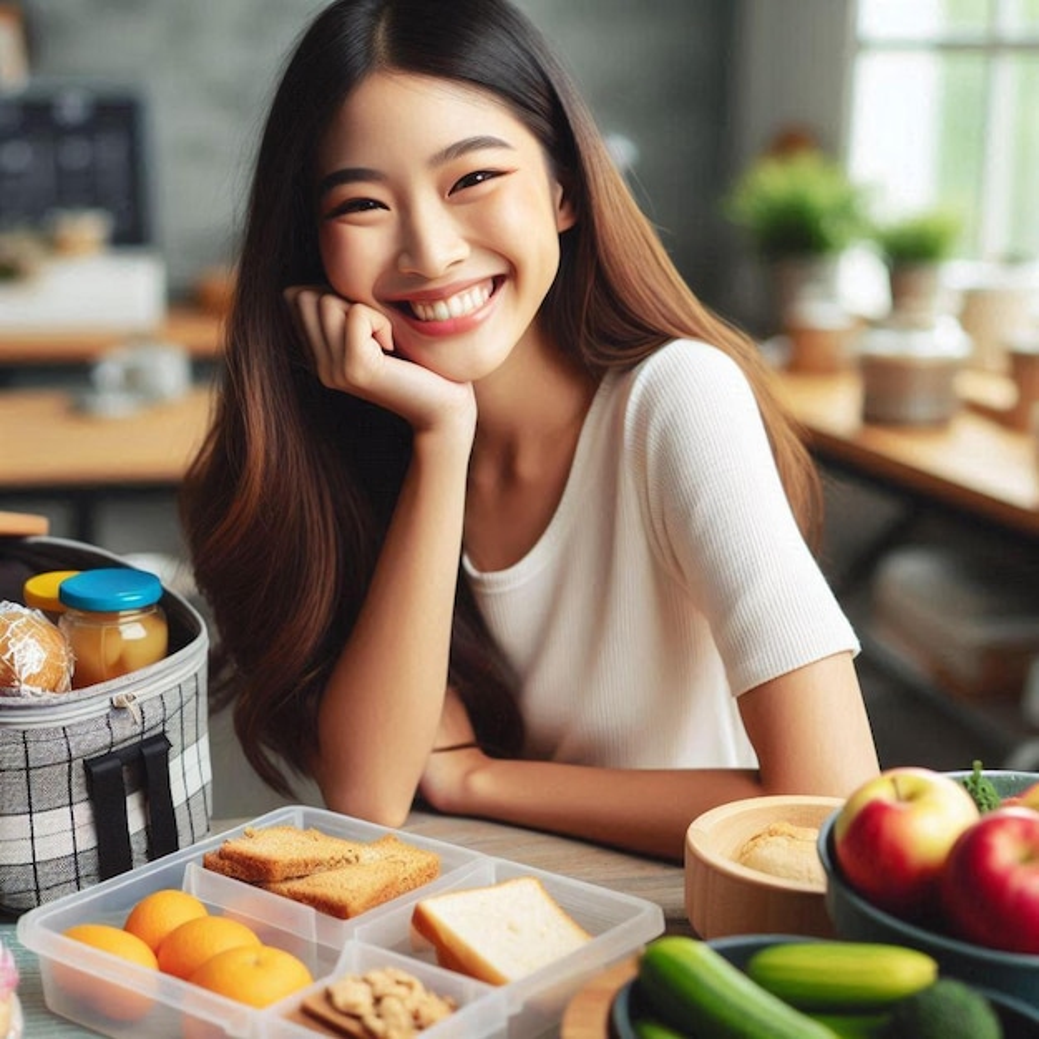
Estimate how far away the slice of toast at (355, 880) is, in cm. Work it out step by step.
Endpoints: (267, 888), (440, 862)
Actual span ≈ 10.5 cm
Span in the image = √((440 − 267)² + (888 − 862)²) = 175 px
Focal length ≈ 1500 px
Depth = focal length × actual span ÷ span in the image = 1500 × 10.5 ÷ 175 = 90.0 cm
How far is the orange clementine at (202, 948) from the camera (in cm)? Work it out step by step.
Endpoints: (160, 970), (246, 926)
Actual span ≈ 5.4 cm
Span in the image = √((246 − 160)² + (970 − 926)²) = 97 px
Depth = focal length × actual span ÷ span in the image = 1500 × 5.4 ÷ 97 = 83.5 cm
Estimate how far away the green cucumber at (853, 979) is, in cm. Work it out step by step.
Endpoints: (747, 974), (937, 974)
Actual span ≈ 8.5 cm
Span in the image = 937 − 747 = 190 px
Depth = focal length × actual span ÷ span in the image = 1500 × 8.5 ÷ 190 = 67.1 cm
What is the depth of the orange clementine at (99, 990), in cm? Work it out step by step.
Endpoints: (111, 925), (111, 1018)
Actual span ≈ 5.1 cm
Span in the image = 1018 − 925 = 93 px
Depth = focal length × actual span ÷ span in the image = 1500 × 5.1 ÷ 93 = 82.3 cm
